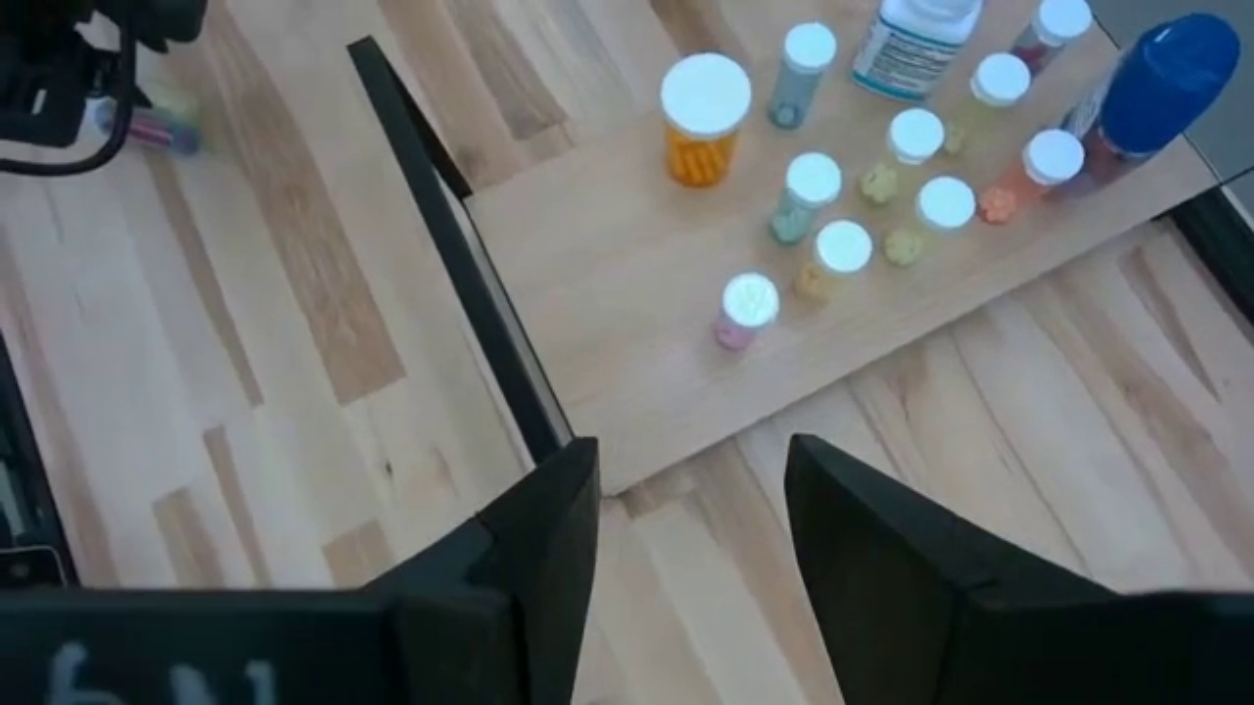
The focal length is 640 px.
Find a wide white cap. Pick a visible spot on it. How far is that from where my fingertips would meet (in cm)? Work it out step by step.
Where the fingertips would meet: at (694, 465), depth: about 10.9 cm
Wide white cap: at (708, 94), depth: about 31.7 cm
Ahead = object depth - fingertip depth = 31.7 - 10.9 = 20.8 cm
Right of the fingertips: about 2.7 cm
Down from the fingertips: about -15.0 cm
Total distance = sqrt(ahead^2 + right^2 + down^2) = sqrt(20.8^2 + 2.7^2 + (-15.0)^2) = 25.8 cm
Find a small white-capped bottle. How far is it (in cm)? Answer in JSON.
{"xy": [812, 185], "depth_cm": 31.1}
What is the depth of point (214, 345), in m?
0.41
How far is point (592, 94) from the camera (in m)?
0.44
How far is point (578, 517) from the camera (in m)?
0.09
